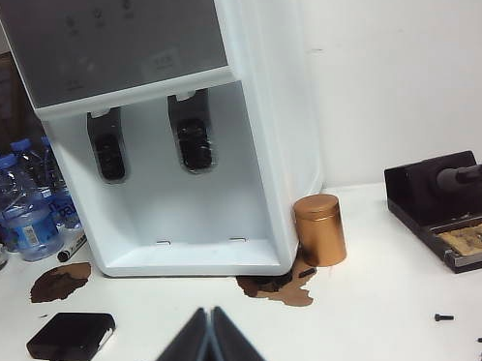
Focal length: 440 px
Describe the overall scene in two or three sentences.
A large white unit with a grey upper panel and two black fittings stands on a white surface. Around it are plastic bottles, a copper-coloured tin, dark brown patches and a small black box-like object. A black holder is at the right, with two small dark pieces lying near it.

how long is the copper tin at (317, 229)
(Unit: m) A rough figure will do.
0.08 meters

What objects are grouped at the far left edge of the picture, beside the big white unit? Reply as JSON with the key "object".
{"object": "plastic bottles"}

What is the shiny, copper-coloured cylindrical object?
A lidded tin

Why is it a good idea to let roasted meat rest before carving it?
Resting helps the meat hold on to its juices when it is cut.

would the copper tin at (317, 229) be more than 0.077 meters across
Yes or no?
no

